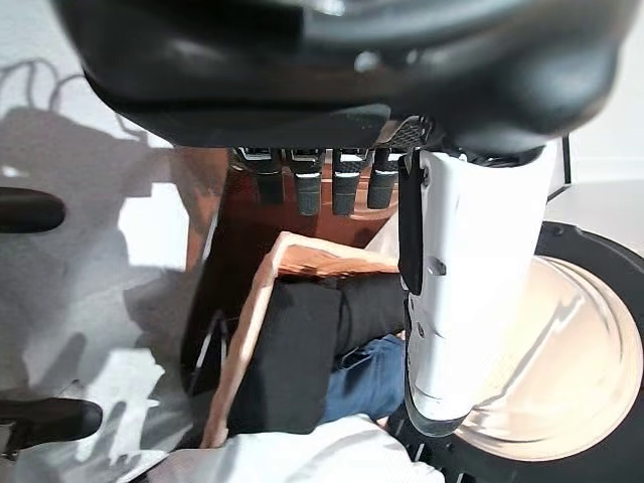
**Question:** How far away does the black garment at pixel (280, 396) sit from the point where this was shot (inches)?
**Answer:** The depth is 12.1 in.

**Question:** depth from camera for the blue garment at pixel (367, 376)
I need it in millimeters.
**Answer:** I'd say 359 mm.

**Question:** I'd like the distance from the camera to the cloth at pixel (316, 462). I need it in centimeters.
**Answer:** The depth is 31.8 cm.

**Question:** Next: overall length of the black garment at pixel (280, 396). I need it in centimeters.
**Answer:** Probably 14.1 cm.

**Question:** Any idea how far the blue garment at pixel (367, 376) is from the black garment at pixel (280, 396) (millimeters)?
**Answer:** Close to 101 mm.

